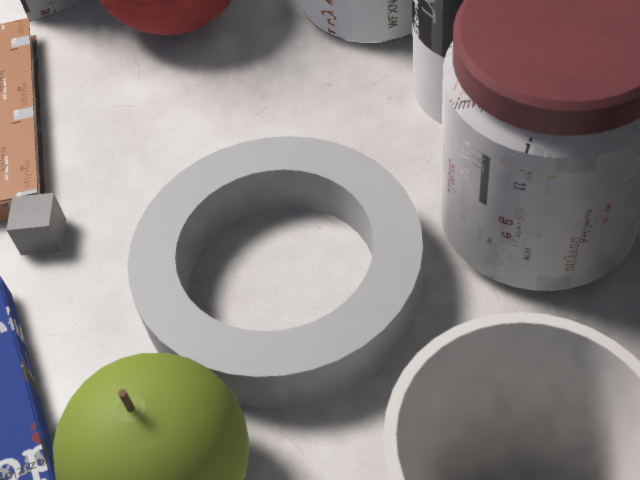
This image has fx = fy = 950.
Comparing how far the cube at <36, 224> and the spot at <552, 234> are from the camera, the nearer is the spot at <552, 234>.
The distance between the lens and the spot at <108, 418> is 29 cm.
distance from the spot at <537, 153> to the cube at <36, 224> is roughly 20 cm
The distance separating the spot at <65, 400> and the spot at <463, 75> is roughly 19 cm.
